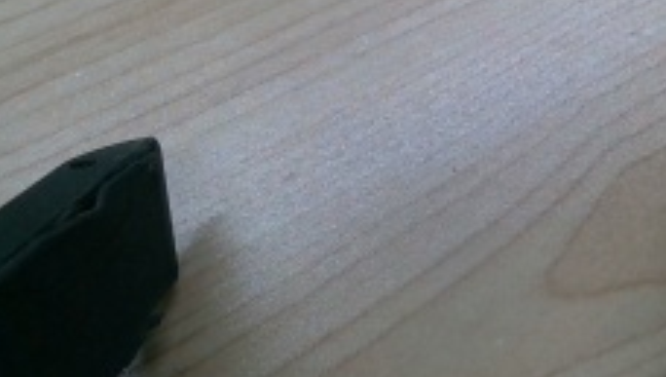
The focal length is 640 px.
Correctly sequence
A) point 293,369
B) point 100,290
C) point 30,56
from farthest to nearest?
point 30,56 > point 293,369 > point 100,290

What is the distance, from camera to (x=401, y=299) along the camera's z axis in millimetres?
98

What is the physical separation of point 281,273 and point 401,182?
0.024 m

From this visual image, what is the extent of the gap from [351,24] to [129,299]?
63mm

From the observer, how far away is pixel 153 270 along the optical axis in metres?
0.086

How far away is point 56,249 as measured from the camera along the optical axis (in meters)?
0.068

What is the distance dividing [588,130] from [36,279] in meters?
0.084

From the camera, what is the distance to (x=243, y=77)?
115 millimetres

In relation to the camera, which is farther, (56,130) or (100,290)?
(56,130)

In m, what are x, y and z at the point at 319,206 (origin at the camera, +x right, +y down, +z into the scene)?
(-0.002, 0.003, 0.105)

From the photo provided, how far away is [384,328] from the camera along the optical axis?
0.097m

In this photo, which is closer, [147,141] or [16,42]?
[147,141]

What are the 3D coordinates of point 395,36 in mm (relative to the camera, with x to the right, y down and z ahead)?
(12, -28, 115)

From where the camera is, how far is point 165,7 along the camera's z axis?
123 mm

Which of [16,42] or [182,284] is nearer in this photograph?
[182,284]

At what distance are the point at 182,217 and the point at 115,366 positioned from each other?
3.2cm

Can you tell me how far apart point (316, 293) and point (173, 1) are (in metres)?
0.063

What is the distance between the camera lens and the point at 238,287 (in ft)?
0.334

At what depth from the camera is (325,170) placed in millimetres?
107

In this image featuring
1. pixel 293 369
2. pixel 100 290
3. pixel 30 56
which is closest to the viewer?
pixel 100 290

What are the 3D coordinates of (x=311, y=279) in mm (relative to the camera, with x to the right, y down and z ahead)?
(-3, 14, 101)

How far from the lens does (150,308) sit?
8.8 cm

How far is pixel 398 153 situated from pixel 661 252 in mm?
45
